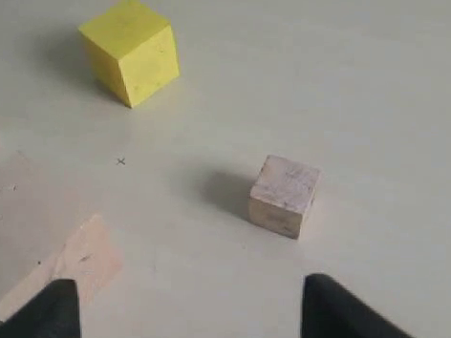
fingertip proximity the yellow cube at (130, 43) or the smallest cube at (283, 191) = smallest cube
the large block at (21, 231) distance from fingertips (cm) = 18.8
